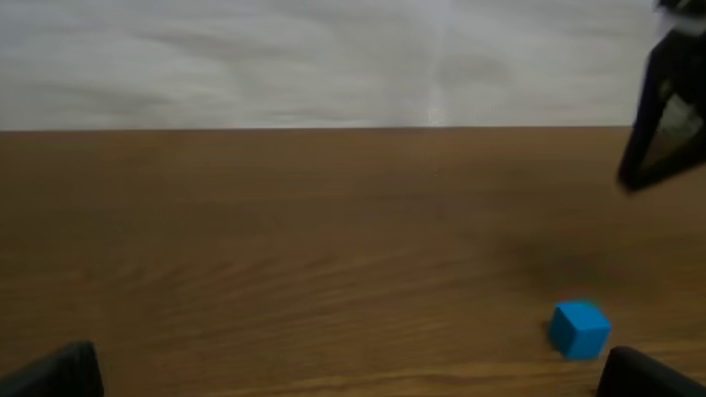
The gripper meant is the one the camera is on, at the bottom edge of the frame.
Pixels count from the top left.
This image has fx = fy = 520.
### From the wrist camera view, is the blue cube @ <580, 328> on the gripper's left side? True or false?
false

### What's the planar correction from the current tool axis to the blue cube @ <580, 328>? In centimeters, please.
14 to the right, 16 down

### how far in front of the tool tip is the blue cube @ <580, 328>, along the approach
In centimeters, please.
20

